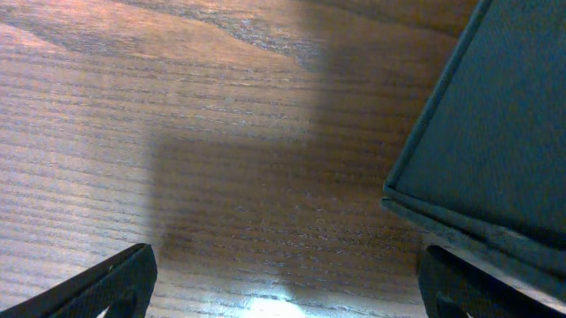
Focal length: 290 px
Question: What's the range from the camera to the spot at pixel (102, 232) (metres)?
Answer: 0.102 m

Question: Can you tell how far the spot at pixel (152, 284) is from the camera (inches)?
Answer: 3.8 in

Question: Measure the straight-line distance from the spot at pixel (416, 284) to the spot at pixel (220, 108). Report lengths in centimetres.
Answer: 9.1 cm

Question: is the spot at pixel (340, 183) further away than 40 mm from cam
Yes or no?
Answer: yes

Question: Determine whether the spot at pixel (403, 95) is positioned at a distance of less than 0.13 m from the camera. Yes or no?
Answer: yes

